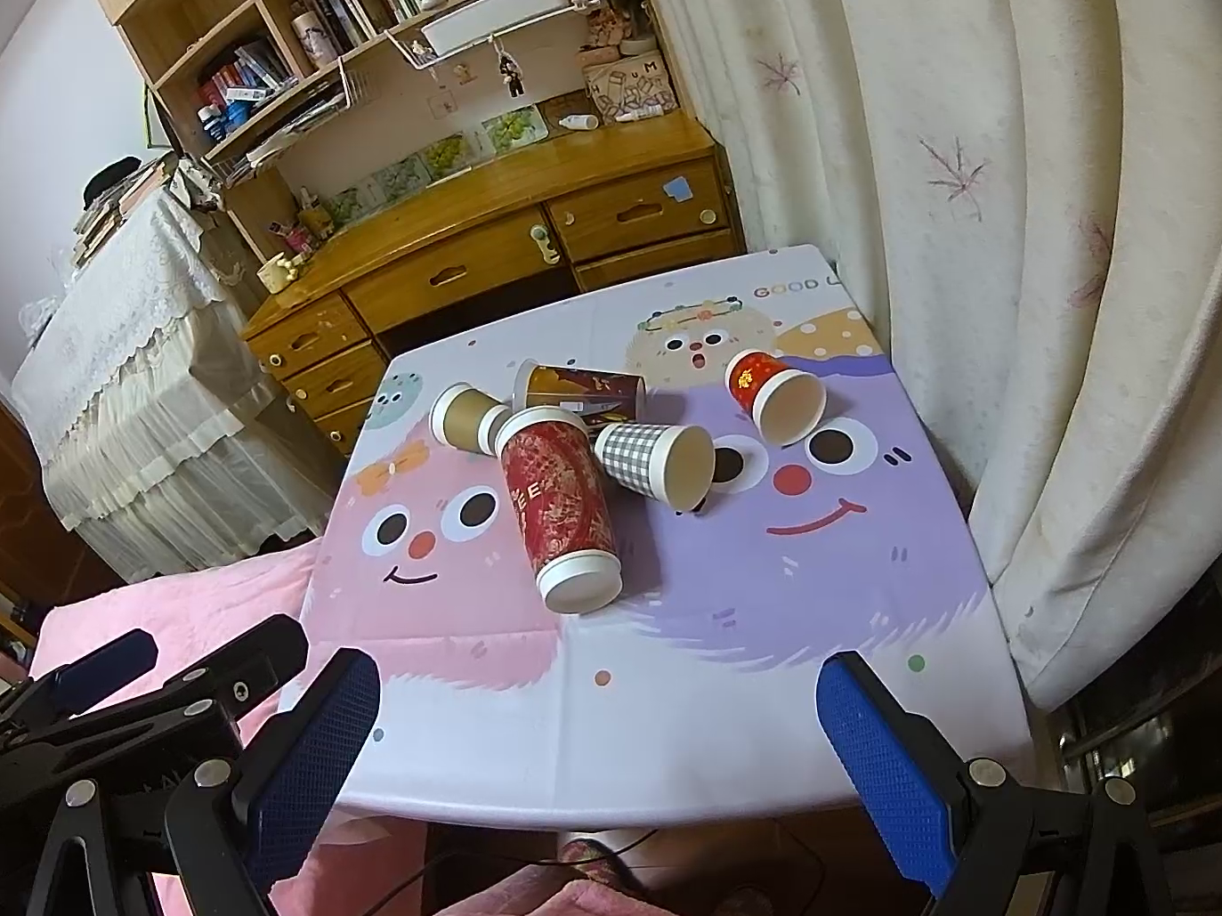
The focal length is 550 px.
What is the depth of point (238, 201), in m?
1.320
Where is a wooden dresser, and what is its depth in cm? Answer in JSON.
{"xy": [611, 204], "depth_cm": 108.7}
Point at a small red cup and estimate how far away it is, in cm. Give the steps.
Position in the image: (542, 445)
Edge pixels: (518, 522), (603, 496)
Size in pixels = √((603 - 518)² + (522 - 496)²) = 89 px
Real size ≈ 7.6 cm
Distance = focal length · real size / size in pixels = 550 · 7.6 / 89 = 47.0 cm
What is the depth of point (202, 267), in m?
1.287
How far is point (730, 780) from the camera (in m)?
0.342
